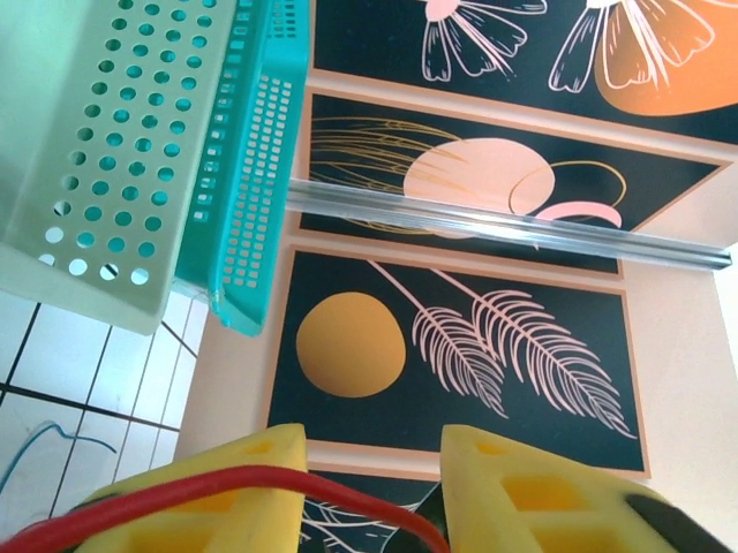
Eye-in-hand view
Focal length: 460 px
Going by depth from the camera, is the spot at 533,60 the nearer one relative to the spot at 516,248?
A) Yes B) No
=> A) Yes
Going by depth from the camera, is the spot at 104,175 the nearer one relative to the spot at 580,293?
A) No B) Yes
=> B) Yes
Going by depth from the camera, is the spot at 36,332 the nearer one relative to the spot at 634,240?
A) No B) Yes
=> B) Yes
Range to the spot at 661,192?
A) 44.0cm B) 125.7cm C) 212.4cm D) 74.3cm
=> D) 74.3cm
